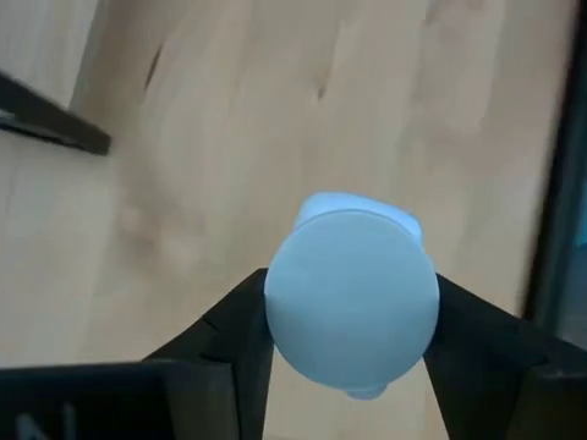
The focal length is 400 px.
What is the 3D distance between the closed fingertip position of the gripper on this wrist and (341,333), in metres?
0.02

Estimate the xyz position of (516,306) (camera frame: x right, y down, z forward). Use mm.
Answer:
(135, 52, 231)

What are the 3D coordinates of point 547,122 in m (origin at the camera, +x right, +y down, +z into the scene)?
(0.156, -0.060, 0.234)

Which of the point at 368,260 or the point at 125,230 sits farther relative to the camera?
the point at 125,230

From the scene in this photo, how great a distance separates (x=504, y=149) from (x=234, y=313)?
21.4cm

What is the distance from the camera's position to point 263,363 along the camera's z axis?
0.08 meters

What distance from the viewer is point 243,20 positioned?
0.21m

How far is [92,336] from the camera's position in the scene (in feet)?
0.67

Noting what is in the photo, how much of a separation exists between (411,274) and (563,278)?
201mm

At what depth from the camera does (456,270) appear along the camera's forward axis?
0.23 metres

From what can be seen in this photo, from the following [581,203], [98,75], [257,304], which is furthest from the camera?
[581,203]

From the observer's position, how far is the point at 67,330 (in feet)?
0.67

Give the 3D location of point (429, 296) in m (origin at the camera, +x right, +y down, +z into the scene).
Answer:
(0.030, 0.017, 0.087)

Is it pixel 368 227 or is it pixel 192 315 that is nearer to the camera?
pixel 368 227

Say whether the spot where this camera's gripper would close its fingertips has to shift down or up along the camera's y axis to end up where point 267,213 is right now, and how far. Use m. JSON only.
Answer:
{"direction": "up", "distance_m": 0.024}

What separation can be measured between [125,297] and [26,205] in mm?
66

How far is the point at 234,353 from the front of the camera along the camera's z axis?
0.07m

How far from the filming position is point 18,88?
12.4 centimetres

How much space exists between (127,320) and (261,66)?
15.1 centimetres

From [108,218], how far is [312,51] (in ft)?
0.46

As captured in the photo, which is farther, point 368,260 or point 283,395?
point 283,395

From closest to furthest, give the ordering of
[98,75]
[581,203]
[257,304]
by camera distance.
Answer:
1. [257,304]
2. [98,75]
3. [581,203]

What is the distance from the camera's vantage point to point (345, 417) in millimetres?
218

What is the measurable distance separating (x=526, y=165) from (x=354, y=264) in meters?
0.20

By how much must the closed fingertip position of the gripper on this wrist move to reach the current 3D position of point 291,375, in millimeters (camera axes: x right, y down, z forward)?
(-16, 65, 106)

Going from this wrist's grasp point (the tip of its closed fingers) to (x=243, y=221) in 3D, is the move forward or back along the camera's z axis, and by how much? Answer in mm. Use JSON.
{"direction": "forward", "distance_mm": 104}

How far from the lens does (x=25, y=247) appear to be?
0.20m
